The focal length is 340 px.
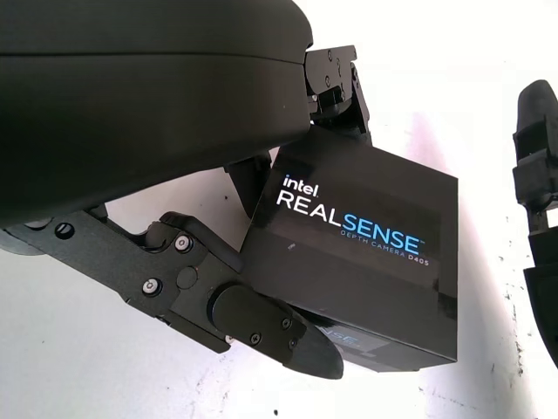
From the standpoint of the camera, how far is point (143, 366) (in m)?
0.161

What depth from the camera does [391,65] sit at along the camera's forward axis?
0.254 meters

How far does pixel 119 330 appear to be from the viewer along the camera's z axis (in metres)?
0.164

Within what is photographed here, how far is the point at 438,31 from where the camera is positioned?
27.5cm

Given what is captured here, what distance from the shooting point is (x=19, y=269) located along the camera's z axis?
0.160m

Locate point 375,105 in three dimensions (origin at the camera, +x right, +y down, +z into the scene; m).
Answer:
(0.068, -0.071, 0.239)

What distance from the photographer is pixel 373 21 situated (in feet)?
0.849

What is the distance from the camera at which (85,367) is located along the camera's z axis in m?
0.155

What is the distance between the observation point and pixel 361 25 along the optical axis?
0.836 ft

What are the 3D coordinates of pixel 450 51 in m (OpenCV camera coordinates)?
(0.139, -0.124, 0.273)

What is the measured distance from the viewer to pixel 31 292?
0.159 m

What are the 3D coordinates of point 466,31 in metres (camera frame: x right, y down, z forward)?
(0.158, -0.146, 0.284)

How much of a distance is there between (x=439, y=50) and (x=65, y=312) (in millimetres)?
309
